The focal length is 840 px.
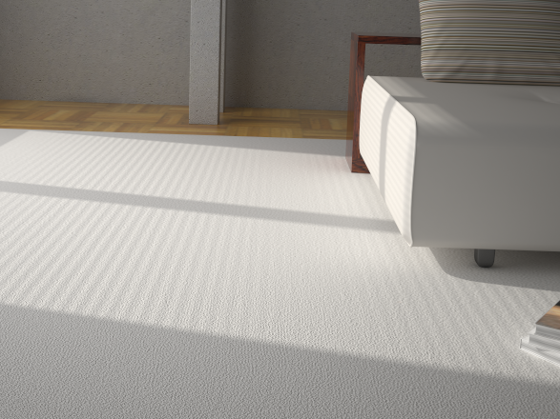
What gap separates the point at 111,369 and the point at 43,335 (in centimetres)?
29

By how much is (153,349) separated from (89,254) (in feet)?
2.71

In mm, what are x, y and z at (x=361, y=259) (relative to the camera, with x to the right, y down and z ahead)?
(284, 173, 2996)

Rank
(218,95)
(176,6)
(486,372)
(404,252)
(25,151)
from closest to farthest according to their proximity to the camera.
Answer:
1. (486,372)
2. (404,252)
3. (25,151)
4. (218,95)
5. (176,6)

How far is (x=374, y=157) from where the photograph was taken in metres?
3.65

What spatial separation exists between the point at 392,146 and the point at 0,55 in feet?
14.8

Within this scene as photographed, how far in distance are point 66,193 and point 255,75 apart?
10.4ft

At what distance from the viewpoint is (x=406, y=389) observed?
2.04 m

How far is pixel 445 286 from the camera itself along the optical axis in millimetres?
2759

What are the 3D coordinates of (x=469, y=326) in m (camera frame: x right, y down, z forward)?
(0.54, 0.33, 2.44)

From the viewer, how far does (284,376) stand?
82.2 inches

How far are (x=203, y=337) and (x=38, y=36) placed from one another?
16.1 ft

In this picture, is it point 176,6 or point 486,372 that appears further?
point 176,6

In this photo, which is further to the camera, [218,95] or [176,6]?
[176,6]

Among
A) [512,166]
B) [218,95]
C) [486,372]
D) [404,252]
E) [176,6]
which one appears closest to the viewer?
[486,372]

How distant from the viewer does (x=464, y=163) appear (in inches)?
109

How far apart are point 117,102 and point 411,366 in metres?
4.99

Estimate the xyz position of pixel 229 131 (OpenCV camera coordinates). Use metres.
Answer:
(-0.33, -0.51, 5.54)

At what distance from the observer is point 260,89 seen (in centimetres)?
668

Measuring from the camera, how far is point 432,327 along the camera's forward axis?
2.42 m

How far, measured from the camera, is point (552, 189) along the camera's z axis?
279 cm

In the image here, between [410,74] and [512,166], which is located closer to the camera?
[512,166]

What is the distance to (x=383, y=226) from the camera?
135 inches
